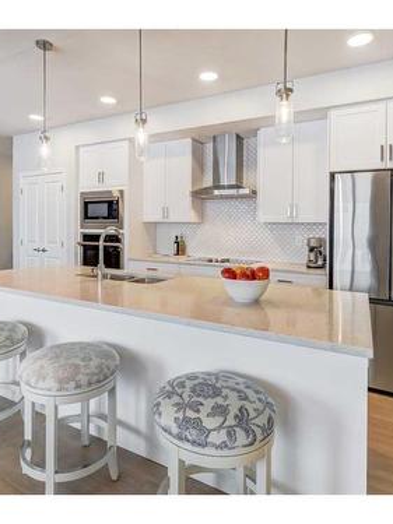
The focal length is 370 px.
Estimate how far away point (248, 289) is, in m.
1.781
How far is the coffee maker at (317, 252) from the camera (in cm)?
361.3
